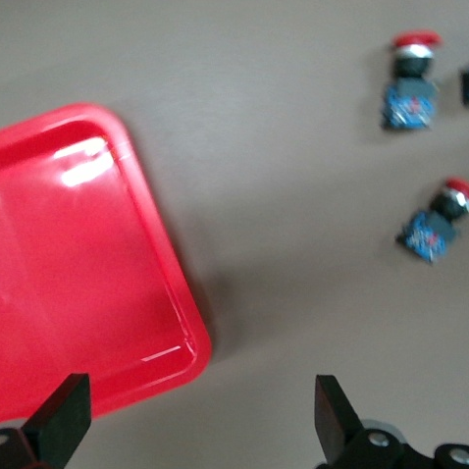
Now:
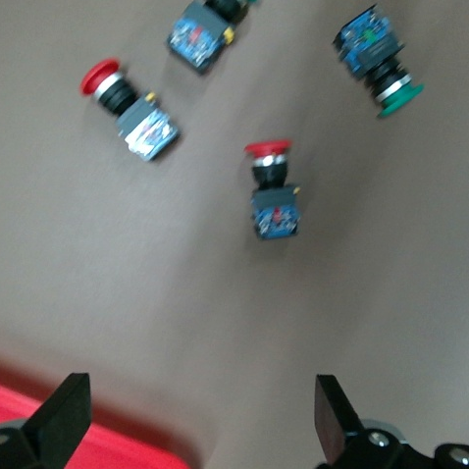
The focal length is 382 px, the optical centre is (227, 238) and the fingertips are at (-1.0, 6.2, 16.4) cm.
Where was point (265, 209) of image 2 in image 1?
[428, 227]
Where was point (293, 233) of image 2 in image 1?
[431, 263]
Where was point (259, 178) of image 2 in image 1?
[438, 202]
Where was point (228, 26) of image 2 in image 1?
out of view
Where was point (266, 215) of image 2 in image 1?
[424, 231]
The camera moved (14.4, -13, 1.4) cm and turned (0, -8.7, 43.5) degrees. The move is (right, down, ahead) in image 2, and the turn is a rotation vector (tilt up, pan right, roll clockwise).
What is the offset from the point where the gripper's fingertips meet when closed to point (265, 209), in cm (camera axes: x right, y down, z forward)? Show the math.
Match in image 1: (428, 227)
Lens distortion: small
Without the rotation = (428, 227) rotated by (0, 8.7, -43.5) degrees = (432, 56)
Disparity in x = 432 - 265 = 167 px
Pixels from centre = 432 - 227 = 205 px
Depth = (focal length * move right - pixels from centre * move ahead) / disparity = (382 * 14.4 - 205 * 1.4) / 167 = (5500.8 - 287) / 167 = 5213.8 / 167 = 31.2 cm
Right of the camera = (x - centre x) * depth / focal length = (265 - 227) * 31.2 / 382 = 3.1 cm
Down from the camera = (y - centre y) * depth / focal length = (209 - 238) * 31.2 / 382 = -2.4 cm
From the fingertips = (right, down, depth) - fingertips = (3.1, -2.4, 31.2) - (-1.0, 6.2, 16.4) = (4.1, -8.6, 14.8) cm
Between the fingers? no
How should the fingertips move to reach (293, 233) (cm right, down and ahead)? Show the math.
Match in image 1: (431, 263)
Lens distortion: small
Without the rotation = (431, 263) rotated by (0, 8.7, -43.5) degrees = (463, 82)
Disparity in x = 463 - 293 = 170 px
Pixels from centre = 463 - 227 = 236 px
Depth = (focal length * move right - pixels from centre * move ahead) / disparity = (382 * 14.4 - 236 * 1.4) / 170 = (5500.8 - 330.4) / 170 = 5170.4 / 170 = 30.4 cm
Right of the camera = (x - centre x) * depth / focal length = (293 - 227) * 30.4 / 382 = 5.3 cm
Down from the camera = (y - centre y) * depth / focal length = (233 - 238) * 30.4 / 382 = -0.4 cm
From the fingertips = (right, down, depth) - fingertips = (5.3, -0.4, 30.4) - (-1.0, 6.2, 16.4) = (6.3, -6.6, 14.0) cm
Between the fingers? no
